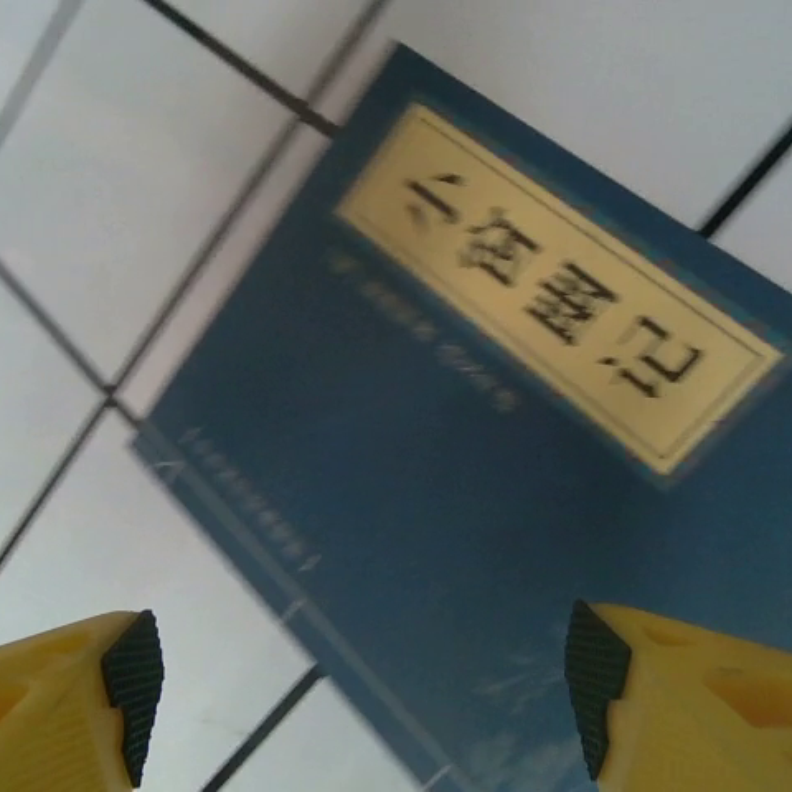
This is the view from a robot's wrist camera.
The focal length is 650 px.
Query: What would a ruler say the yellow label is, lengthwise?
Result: 0.093 metres.
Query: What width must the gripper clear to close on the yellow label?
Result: 0.031 metres.
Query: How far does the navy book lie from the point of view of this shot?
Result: 0.140 metres.
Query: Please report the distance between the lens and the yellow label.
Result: 0.129 metres.
